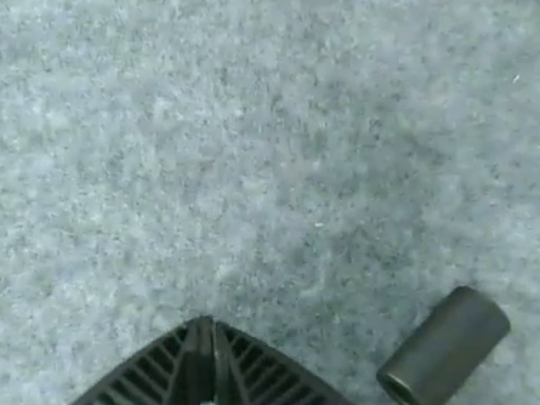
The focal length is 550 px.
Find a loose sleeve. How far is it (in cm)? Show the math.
Location: (443, 353)
Endpoints: (398, 402), (490, 300)
Span in pixels = sqrt((490 - 398)^2 + (402 - 300)^2) = 137 px
Physical span: about 3.6 cm
Depth = focal length * physical span / span in pixels = 550 * 3.6 / 137 = 14.5 cm
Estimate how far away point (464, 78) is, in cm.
18.3
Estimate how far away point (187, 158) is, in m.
0.17
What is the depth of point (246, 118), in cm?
17.5
